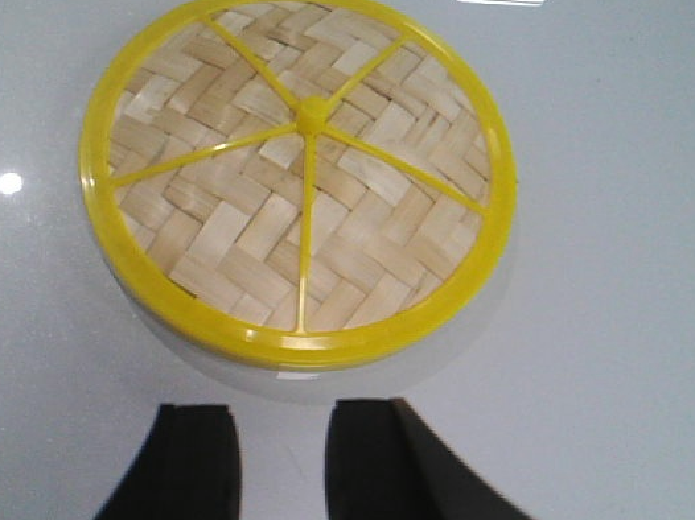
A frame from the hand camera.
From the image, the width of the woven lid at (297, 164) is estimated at 21.1 cm.
